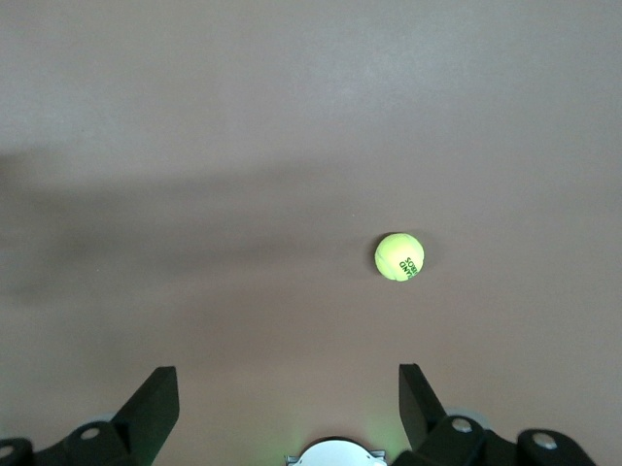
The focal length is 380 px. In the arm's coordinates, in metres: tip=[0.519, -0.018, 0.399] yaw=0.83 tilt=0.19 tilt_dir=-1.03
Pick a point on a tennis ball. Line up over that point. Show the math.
Tennis ball: at (399, 256)
Spot straight below the gripper: (317, 195)
Gap right in the picture ≈ 0.114 m
Gap up in the picture ≈ -0.076 m
Picture right, in the arm's axes = (cos(yaw), sin(yaw)) = (cos(0.83), sin(0.83)) = (0.675, 0.738)
Picture up, in the arm's axes = (-sin(yaw), cos(yaw)) = (-0.738, 0.675)
Move = gap right × picture right + gap up × picture up = 0.114 × (0.675, 0.738) + (-0.076) × (-0.738, 0.675) = (0.133, 0.033) m
Goal = tip + move = (0.519, -0.018) + (0.133, 0.033) = (0.652, 0.015) m
Distance to move = √(0.133² + 0.033²) = 0.137 m
Already lined up (within 0.02 m)? 0.137 ≥ 0.02, so no
